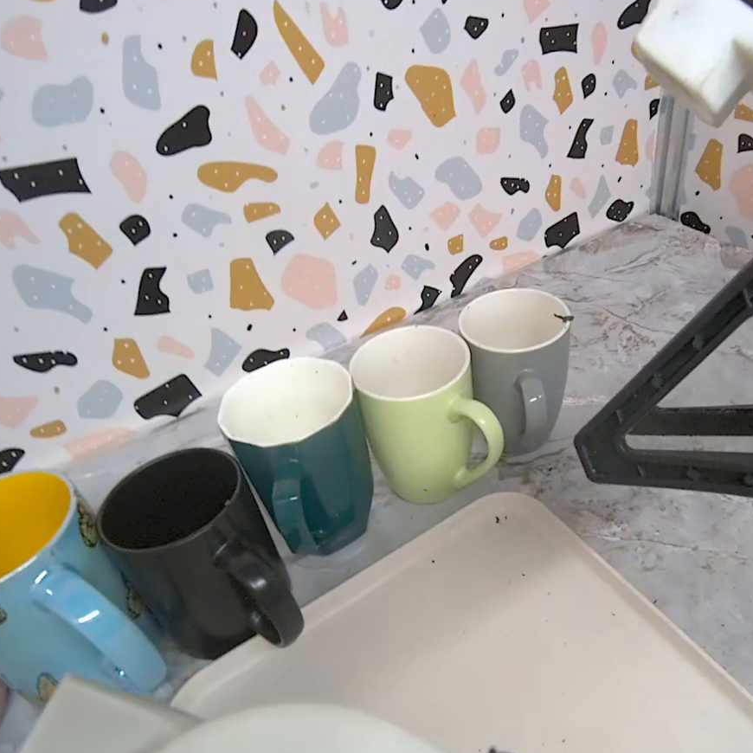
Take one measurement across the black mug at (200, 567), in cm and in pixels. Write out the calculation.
True size: about 11.7 cm
Edge pixels: (151, 460), (236, 644)
Size in pixels = sqrt((236 - 151)^2 + (644 - 460)^2) = 203 px
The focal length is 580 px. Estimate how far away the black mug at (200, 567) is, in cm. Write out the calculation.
Depth = focal length * true size / size in pixels = 580 * 11.7 / 203 = 33.4 cm
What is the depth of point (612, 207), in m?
0.773
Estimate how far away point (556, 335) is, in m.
0.397
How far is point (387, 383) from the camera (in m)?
0.428
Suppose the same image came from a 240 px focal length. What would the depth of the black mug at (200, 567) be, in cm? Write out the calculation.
Depth = focal length * true size / size in pixels = 240 * 11.7 / 203 = 13.8 cm
